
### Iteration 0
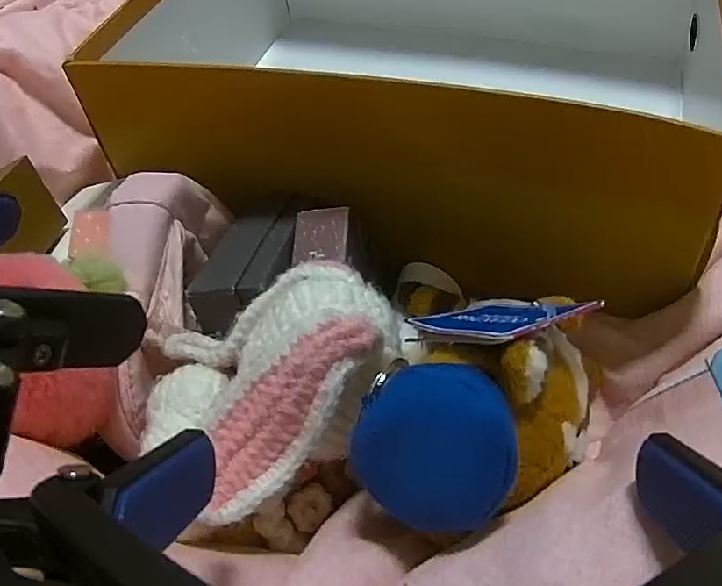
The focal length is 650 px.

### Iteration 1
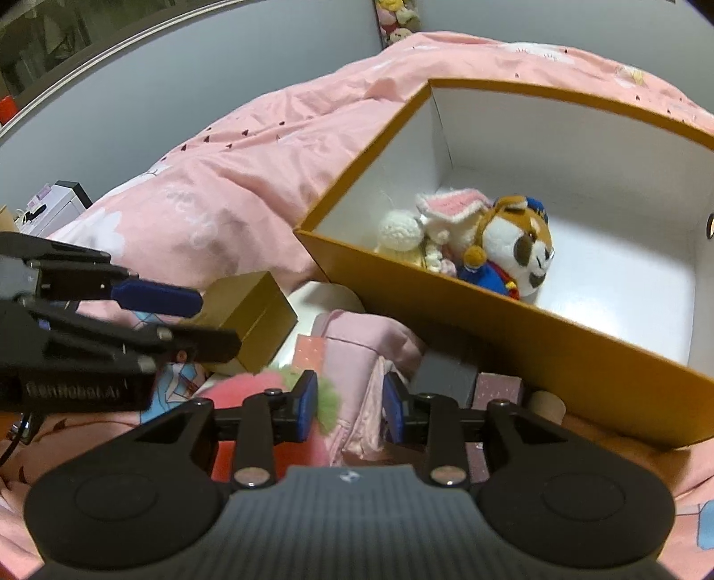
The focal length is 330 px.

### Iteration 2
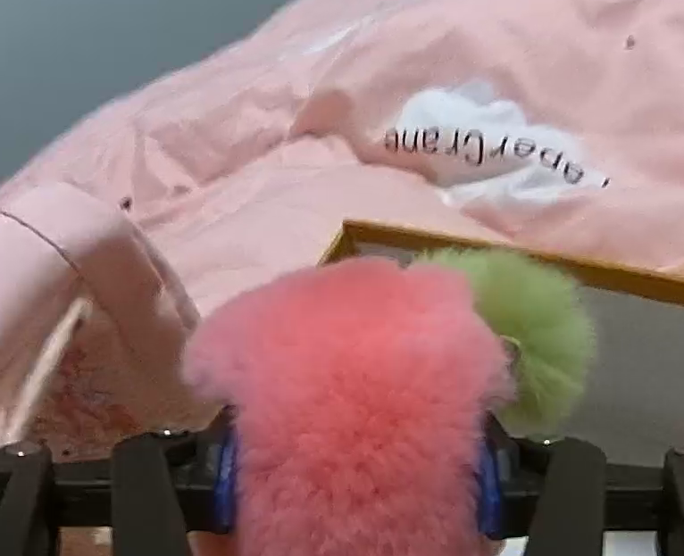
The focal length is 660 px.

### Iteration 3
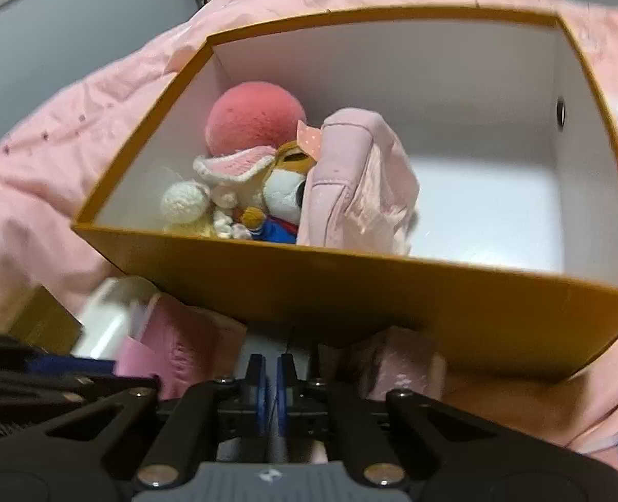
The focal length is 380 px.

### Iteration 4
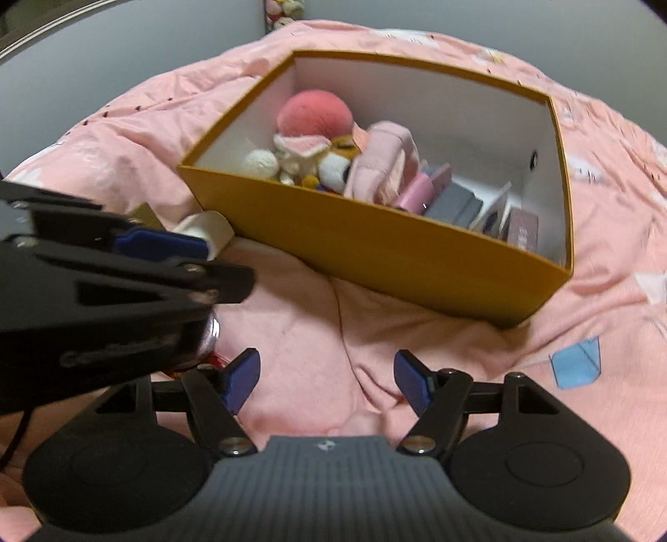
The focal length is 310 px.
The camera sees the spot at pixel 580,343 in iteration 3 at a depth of 5 inches.
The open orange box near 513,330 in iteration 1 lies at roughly 6 inches from the camera.
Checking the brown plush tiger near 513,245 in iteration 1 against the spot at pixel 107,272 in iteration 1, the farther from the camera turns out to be the brown plush tiger near 513,245 in iteration 1.
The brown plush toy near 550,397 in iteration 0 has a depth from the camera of 8 inches.
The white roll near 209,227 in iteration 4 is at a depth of 11 inches.
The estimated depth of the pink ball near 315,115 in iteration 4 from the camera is 12 inches.
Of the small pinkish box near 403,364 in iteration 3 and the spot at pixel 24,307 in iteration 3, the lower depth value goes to the small pinkish box near 403,364 in iteration 3.
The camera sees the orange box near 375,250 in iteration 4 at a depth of 9 inches.
